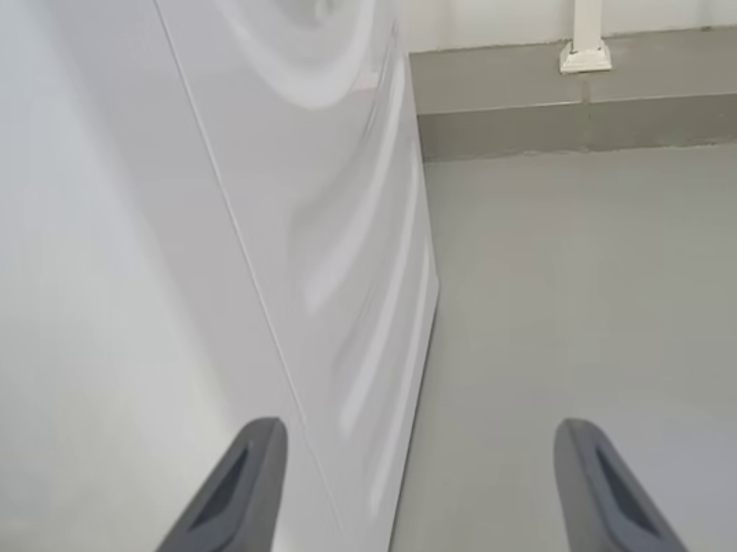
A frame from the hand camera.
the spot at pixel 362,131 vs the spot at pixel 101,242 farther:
the spot at pixel 362,131
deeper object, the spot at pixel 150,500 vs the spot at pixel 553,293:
the spot at pixel 553,293
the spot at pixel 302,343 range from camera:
32 centimeters
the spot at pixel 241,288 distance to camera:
27 centimeters
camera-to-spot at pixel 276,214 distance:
30 centimeters
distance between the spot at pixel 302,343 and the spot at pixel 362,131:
17 centimeters
